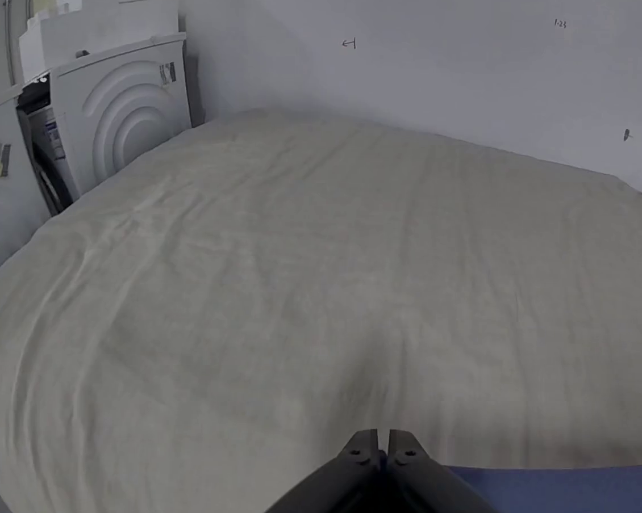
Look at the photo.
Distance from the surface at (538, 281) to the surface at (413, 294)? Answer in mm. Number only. 191
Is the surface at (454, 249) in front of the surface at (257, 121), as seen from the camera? Yes
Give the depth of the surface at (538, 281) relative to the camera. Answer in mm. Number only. 376
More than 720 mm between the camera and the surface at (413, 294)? No
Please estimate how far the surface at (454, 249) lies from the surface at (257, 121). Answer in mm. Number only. 817
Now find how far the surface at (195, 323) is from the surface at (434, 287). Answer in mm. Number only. 286
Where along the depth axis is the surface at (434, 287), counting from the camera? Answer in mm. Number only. 373
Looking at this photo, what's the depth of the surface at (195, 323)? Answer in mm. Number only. 347
